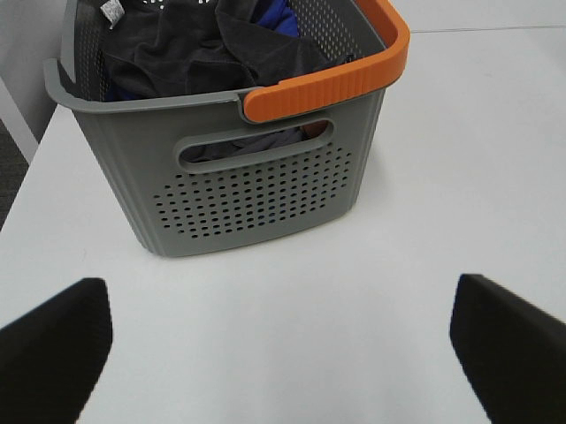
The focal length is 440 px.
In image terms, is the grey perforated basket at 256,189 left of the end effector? yep
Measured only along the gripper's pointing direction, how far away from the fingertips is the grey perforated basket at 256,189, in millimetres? 239mm ahead.
